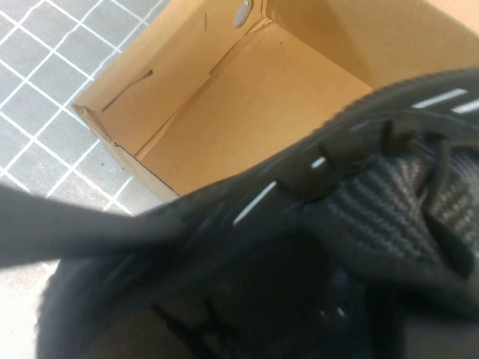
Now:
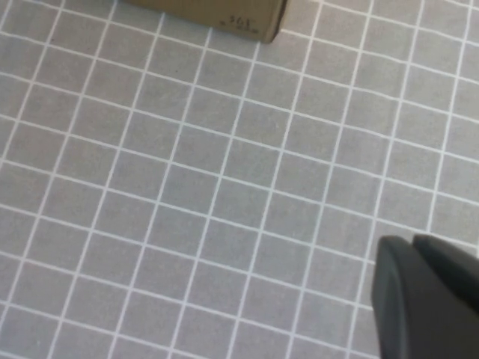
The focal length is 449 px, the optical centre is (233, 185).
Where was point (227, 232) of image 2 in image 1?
out of view
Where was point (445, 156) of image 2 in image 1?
out of view
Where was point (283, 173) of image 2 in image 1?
out of view
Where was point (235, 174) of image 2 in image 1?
out of view
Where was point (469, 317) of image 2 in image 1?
on the gripper
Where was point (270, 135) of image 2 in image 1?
out of view
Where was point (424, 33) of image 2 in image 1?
out of view
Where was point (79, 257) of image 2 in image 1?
out of view
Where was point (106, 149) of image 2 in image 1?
out of view
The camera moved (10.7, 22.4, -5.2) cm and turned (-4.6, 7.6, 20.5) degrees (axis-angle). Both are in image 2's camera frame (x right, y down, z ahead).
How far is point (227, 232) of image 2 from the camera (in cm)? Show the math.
Match in image 1: out of view, so can't triangulate
Depth by eye ≈ 40.4 cm
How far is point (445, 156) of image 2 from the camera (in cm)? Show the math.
Match in image 1: out of view, so can't triangulate
Depth by eye ≈ 42.5 cm
